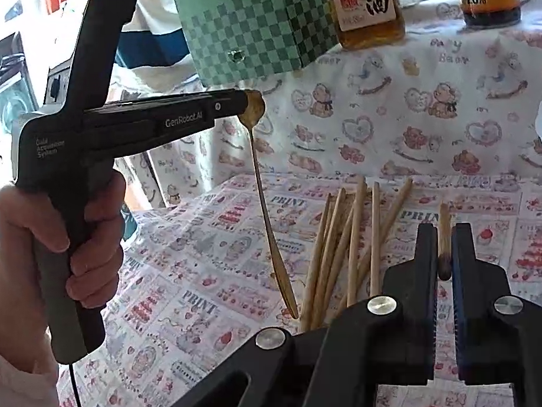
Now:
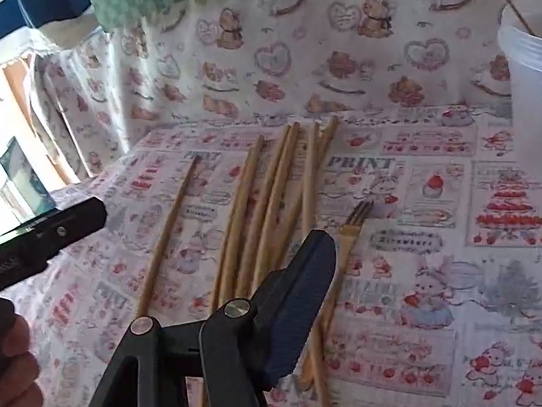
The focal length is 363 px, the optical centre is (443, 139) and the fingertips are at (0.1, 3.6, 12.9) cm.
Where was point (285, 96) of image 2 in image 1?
[365, 159]
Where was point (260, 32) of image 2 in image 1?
[348, 106]
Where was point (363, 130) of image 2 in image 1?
[429, 191]
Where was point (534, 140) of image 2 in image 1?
out of view
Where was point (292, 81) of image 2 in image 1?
[372, 147]
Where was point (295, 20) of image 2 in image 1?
[378, 100]
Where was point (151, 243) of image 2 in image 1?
[241, 265]
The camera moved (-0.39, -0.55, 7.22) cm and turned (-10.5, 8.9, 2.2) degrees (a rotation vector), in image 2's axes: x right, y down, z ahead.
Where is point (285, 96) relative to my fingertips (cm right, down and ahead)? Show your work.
In image 1: (365, 159)
Lens distortion: too large to triangulate
Depth by eye ≈ 31.4 cm
Right of the camera ≈ -14.7 cm
Down from the camera ≈ -4.0 cm
Offset = (right, down, depth) - fingertips = (-14.7, -4.0, 31.4) - (0.1, 3.6, 12.9) = (-14.8, -7.6, 18.5) cm
Between the fingers? no
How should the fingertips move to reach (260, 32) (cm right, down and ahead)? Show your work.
In image 1: (348, 106)
Lens distortion: too large to triangulate
Depth by eye ≈ 26.9 cm
Right of the camera ≈ -15.4 cm
Down from the camera ≈ -9.1 cm
Offset = (right, down, depth) - fingertips = (-15.4, -9.1, 26.9) - (0.1, 3.6, 12.9) = (-15.5, -12.7, 14.0) cm
Between the fingers? no
